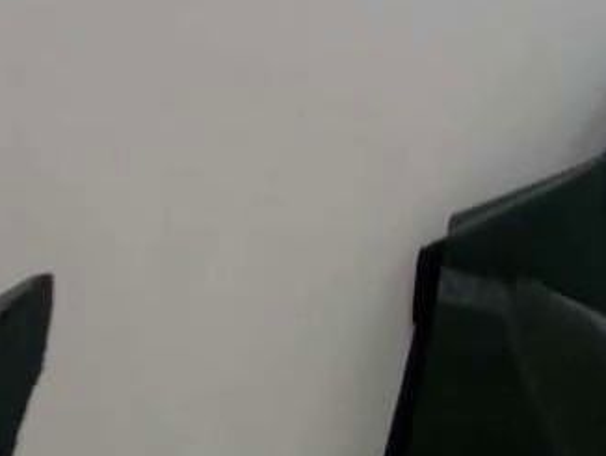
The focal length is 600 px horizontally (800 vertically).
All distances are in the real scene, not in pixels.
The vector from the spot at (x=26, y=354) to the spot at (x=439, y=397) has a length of 0.416 m.
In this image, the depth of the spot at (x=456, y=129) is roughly 0.499 m.
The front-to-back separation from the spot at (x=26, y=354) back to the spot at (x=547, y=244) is 0.372 m.
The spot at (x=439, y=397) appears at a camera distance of 0.485 m.
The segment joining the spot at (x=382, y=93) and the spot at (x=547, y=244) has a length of 0.152 m.
